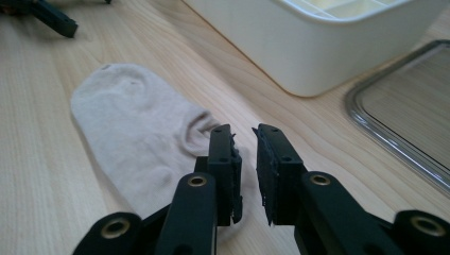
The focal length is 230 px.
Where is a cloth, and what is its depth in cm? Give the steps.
Location: (145, 129)
Endpoints: (104, 170), (169, 85)
Apparent size = √((169 − 104)² + (170 − 85)²) = 107 px
Real size ≈ 9.3 cm
Distance from the camera = focal length × real size / apparent size = 230 × 9.3 / 107 = 20.0 cm
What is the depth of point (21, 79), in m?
0.23
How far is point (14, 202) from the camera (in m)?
0.15
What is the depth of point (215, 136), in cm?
9.5
